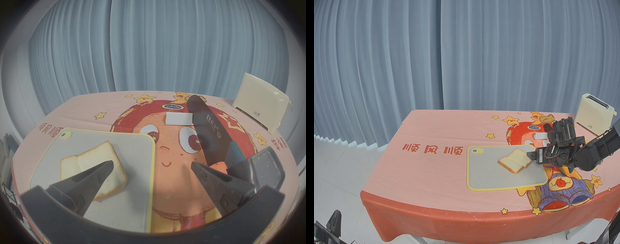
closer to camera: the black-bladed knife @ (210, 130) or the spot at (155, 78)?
the black-bladed knife @ (210, 130)
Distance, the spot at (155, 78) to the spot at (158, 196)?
33.4 inches
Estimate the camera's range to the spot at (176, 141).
5.4 inches
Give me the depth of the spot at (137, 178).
3.5 inches
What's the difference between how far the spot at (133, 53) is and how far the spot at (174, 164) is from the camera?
20.2 inches
